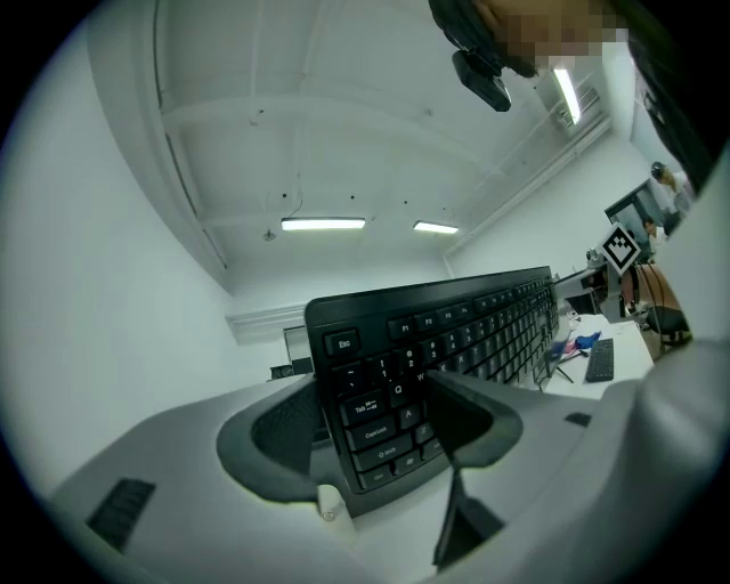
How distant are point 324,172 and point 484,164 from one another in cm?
275.3

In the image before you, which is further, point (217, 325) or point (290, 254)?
point (290, 254)

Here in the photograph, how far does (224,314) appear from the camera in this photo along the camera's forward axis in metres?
2.19

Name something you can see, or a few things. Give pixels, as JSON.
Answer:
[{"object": "black keyboard", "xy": [456, 332]}, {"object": "Tab key", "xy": [365, 407]}, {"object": "Esc key", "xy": [343, 343]}]

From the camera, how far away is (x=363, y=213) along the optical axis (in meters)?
2.94

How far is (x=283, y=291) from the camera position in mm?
3012

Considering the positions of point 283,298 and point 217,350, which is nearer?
point 217,350

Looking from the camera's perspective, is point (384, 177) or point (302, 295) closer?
point (384, 177)

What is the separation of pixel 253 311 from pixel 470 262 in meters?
4.68

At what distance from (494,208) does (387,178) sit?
8.159 feet

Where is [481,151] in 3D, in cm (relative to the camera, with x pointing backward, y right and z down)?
(-201.3, 189.0, -227.1)

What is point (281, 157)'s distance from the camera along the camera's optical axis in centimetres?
168.2

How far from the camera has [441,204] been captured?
3.16 metres

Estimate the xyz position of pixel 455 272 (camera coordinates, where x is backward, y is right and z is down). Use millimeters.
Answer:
(-4260, 2392, -480)

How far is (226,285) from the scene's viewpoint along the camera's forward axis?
2658 mm

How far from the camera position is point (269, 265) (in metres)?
3.08

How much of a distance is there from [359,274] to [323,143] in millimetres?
2466

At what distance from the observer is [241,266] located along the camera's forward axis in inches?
113.42
